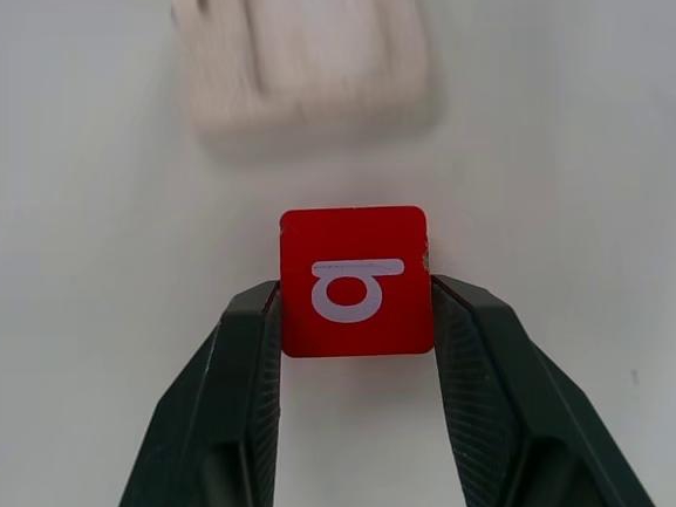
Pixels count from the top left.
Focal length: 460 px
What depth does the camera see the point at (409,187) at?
11.4 cm
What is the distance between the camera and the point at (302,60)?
10.9 cm
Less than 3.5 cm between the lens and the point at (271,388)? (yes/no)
No
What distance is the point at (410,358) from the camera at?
10.6 cm
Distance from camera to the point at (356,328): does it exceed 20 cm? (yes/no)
No
